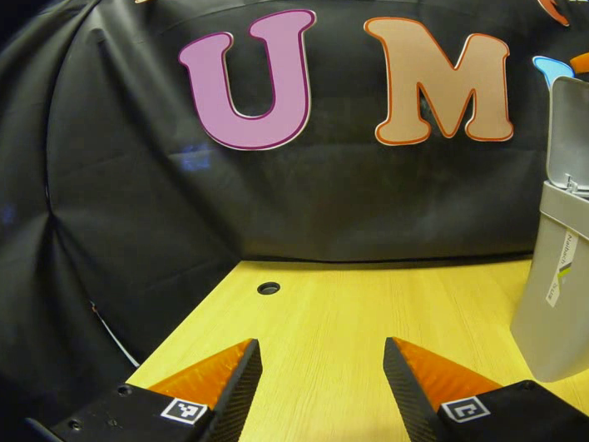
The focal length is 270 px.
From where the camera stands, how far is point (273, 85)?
39.8 cm

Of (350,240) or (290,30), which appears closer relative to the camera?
(290,30)

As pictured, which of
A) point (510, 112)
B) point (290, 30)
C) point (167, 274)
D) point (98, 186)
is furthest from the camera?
point (167, 274)

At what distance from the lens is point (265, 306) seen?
488 mm

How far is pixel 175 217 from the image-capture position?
566 mm

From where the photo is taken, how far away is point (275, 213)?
549 mm

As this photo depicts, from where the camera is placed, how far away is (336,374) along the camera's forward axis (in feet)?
1.002

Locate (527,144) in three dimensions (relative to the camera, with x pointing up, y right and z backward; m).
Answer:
(0.184, 0.462, -0.363)

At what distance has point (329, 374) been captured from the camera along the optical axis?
30.7cm

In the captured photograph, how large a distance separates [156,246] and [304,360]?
42.5 cm

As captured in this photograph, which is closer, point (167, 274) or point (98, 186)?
point (98, 186)

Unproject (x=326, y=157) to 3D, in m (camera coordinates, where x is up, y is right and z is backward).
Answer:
(0.133, 0.057, -0.475)

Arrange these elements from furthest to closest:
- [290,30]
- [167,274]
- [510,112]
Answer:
[167,274], [510,112], [290,30]

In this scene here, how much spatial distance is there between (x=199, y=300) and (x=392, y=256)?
1.591ft

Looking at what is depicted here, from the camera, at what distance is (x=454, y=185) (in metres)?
0.457

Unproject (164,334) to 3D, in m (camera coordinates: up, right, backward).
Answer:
(-0.332, -0.354, -0.586)

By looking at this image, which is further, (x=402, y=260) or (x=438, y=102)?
(x=402, y=260)

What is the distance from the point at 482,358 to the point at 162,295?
669 mm

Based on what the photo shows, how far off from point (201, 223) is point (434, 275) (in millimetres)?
532

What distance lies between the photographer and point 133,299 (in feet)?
1.760

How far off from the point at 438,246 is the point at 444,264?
64 millimetres

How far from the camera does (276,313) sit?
462mm

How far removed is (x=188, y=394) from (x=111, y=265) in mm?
566
